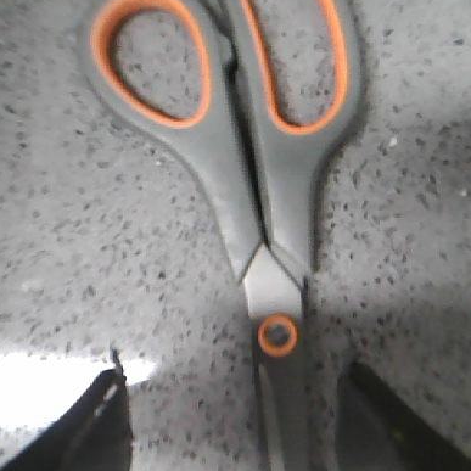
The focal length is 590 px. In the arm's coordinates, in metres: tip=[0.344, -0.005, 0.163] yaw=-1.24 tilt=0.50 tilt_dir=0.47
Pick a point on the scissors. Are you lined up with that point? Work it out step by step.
Scissors: pixel (259, 183)
Spot straight below the gripper: (249, 384)
Gap right in the picture ≈ 0.005 m
Gap up in the picture ≈ 0.055 m
Picture right, in the arm's axes = (cos(yaw), sin(yaw)) = (cos(-1.24), sin(-1.24)) = (0.325, -0.946)
Picture up, in the arm's axes = (-sin(yaw), cos(yaw)) = (0.946, 0.325)
Move = gap right × picture right + gap up × picture up = 0.005 × (0.325, -0.946) + 0.055 × (0.946, 0.325) = (0.054, 0.013) m
Goal = tip + move = (0.344, -0.005) + (0.054, 0.013) = (0.398, 0.008) m
Length of the move = √(0.054² + 0.013²) = 0.056 m
Lined up (within 0.02 m)? 0.056 ≥ 0.02, so no
